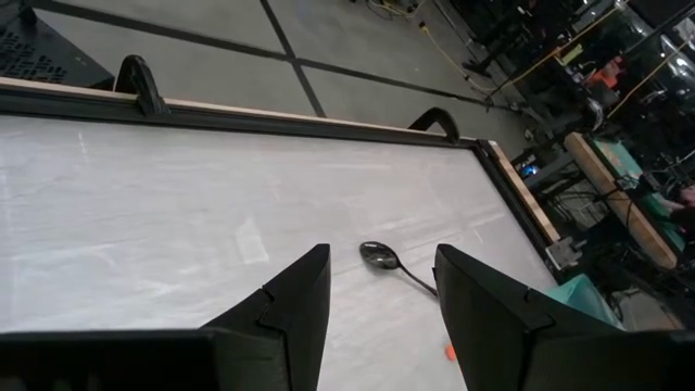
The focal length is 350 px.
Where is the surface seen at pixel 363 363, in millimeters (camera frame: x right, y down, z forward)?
(12, 169, 360)

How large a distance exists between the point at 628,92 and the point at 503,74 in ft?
5.36

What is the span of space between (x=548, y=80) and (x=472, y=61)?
1111 millimetres

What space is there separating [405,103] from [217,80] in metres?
1.59

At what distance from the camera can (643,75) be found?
133.99 inches

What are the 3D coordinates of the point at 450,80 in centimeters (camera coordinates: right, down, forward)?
(107.4, -128.0, 380.8)

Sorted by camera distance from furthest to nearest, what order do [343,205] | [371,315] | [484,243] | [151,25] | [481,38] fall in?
[481,38], [151,25], [484,243], [343,205], [371,315]

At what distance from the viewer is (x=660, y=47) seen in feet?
10.91

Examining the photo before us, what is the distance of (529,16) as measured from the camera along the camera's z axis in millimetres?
3861

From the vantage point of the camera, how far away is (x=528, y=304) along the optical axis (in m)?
0.07

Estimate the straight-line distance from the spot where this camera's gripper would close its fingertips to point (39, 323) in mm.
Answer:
257

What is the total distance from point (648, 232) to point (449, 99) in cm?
220.6

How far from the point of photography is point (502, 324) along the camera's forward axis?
0.07 m

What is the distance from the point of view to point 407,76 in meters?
3.19

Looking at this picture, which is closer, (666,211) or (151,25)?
(151,25)

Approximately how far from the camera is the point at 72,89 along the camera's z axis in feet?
1.06

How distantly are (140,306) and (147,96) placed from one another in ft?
0.69

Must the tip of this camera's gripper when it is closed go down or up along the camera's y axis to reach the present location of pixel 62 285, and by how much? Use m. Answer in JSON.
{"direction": "down", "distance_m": 0.043}

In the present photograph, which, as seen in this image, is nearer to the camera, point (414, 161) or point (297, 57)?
point (414, 161)

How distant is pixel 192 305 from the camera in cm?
29.3

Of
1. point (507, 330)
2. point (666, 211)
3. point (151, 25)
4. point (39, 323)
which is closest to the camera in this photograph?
point (507, 330)

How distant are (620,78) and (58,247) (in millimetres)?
4569

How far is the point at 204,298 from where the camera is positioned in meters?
0.30

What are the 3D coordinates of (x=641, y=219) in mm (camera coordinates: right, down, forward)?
(1391, 101, 1669)

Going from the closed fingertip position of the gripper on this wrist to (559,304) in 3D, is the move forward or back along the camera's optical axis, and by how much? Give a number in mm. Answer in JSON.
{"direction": "back", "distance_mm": 42}

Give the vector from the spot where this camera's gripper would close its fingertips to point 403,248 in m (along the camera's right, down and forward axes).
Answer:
(0.064, 0.051, 0.391)

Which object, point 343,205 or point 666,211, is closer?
point 343,205
